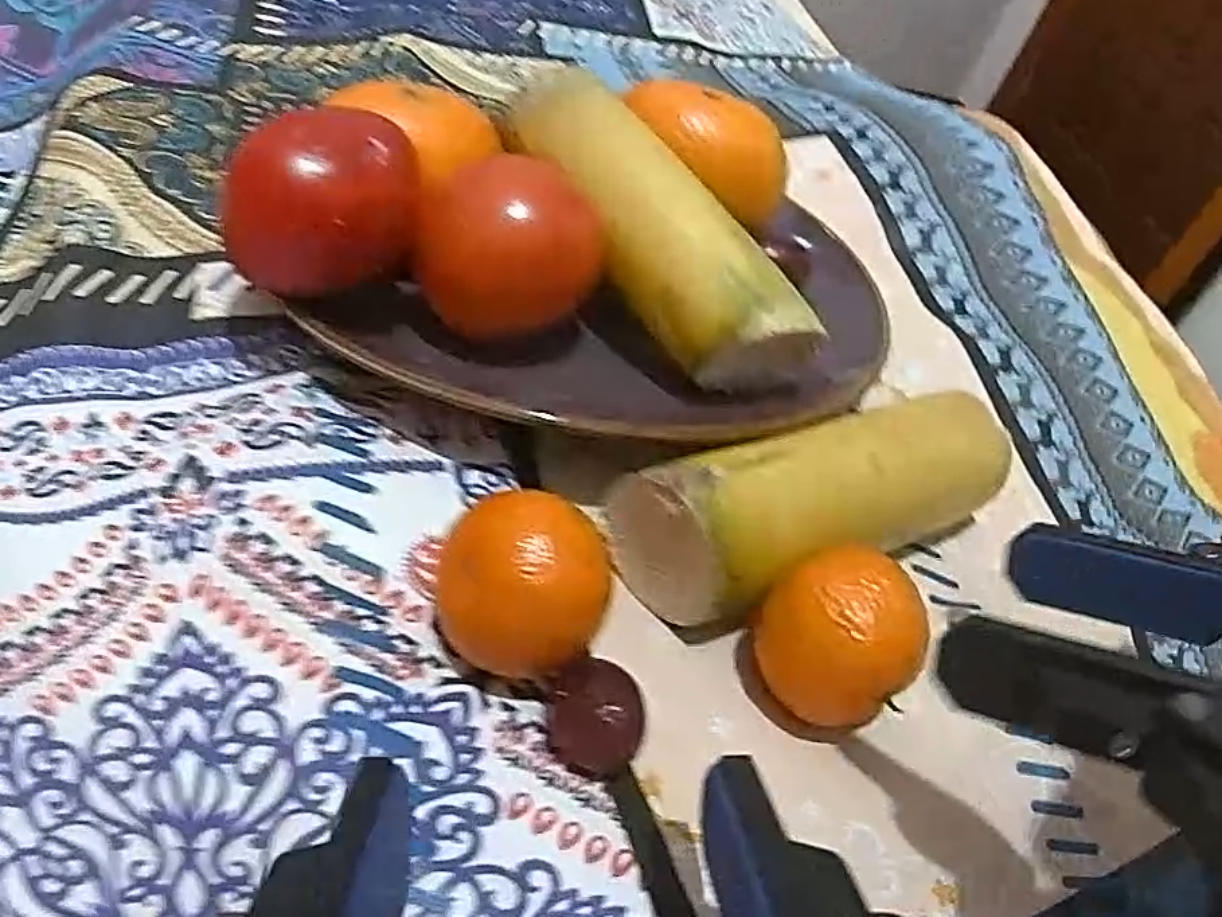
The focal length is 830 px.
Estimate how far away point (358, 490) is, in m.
0.17
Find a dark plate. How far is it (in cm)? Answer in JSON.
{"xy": [625, 375], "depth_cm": 21.3}
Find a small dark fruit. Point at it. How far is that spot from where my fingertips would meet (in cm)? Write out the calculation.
Where the fingertips would meet: at (561, 785), depth ≈ 13.1 cm
Small dark fruit: at (594, 714), depth ≈ 14.4 cm
Ahead = object depth - fingertip depth = 14.4 - 13.1 = 1.3 cm
Right of the fingertips ≈ 0.6 cm
Down from the fingertips ≈ -0.9 cm
Distance = sqrt(ahead^2 + right^2 + down^2) = sqrt(1.3^2 + 0.6^2 + (-0.9)^2) = 1.7 cm
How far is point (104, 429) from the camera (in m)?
0.18
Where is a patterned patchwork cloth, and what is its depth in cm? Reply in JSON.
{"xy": [88, 535], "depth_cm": 15.8}
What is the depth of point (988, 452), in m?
0.19
